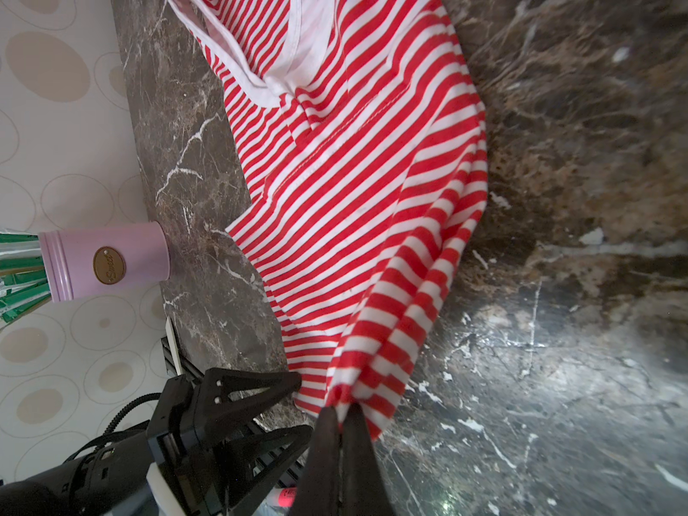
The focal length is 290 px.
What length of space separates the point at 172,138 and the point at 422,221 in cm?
41.8

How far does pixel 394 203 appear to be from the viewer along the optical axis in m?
0.160

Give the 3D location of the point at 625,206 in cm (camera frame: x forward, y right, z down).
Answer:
(10.3, 10.0, -1.7)

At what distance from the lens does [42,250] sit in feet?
1.326

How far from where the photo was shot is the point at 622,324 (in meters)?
0.109

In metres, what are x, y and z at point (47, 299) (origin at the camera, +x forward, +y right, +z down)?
(0.416, -0.430, 0.056)

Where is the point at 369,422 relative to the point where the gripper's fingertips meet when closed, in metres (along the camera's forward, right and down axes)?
(0.003, 0.010, 0.002)

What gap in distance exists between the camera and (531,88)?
0.116 m

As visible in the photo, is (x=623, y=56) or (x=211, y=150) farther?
(x=211, y=150)

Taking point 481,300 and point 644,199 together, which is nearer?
point 644,199

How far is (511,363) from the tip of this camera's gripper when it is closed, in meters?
0.092

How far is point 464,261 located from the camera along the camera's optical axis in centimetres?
14.6

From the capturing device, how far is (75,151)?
21.19 inches

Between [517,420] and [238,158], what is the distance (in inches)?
11.51

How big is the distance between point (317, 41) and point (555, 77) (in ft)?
0.436

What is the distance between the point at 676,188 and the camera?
9.4 cm

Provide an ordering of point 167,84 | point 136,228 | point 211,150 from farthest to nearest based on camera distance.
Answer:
point 136,228 > point 167,84 > point 211,150

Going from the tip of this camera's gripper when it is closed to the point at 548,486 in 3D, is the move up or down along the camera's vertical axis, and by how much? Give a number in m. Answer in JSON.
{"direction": "down", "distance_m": 0.050}

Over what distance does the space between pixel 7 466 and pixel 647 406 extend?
0.847 m

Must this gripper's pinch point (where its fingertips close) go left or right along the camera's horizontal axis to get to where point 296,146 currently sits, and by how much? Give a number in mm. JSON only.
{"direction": "left", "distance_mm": 33}

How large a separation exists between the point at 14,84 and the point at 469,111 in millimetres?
734

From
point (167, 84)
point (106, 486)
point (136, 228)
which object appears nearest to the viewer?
point (106, 486)

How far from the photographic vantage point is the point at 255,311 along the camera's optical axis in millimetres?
313

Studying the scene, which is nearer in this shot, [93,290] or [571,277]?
[571,277]

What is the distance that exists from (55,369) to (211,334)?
0.370 meters

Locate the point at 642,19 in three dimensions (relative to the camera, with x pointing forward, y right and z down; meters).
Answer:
(0.093, 0.096, -0.072)

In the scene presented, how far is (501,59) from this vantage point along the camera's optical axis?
121 mm
